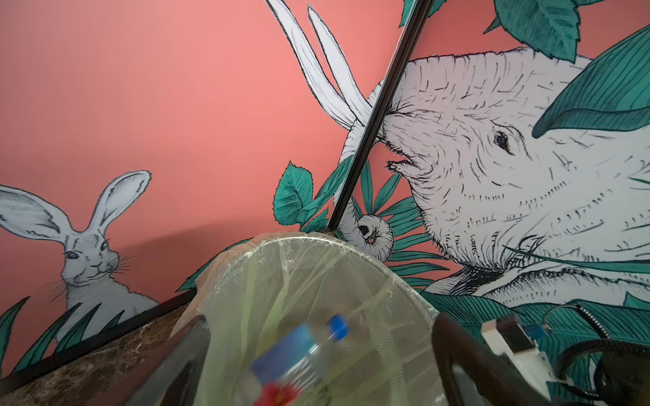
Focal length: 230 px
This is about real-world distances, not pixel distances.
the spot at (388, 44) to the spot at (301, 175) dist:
398 mm
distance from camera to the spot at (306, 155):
599 mm
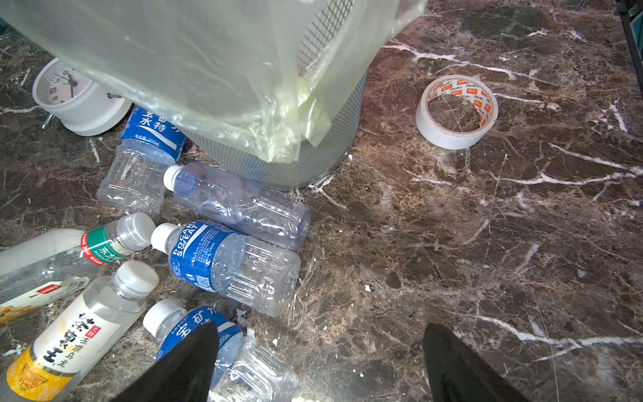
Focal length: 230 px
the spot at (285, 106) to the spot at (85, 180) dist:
388 mm
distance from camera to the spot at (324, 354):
238 mm
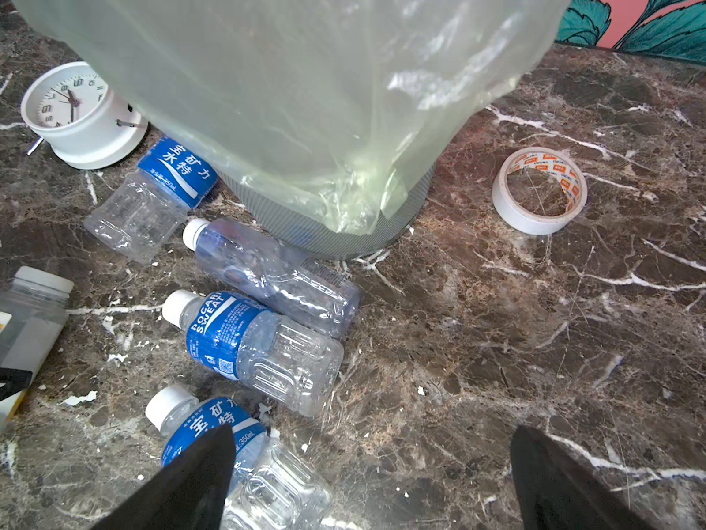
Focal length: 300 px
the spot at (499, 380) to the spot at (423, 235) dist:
157 mm
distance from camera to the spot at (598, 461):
238 mm
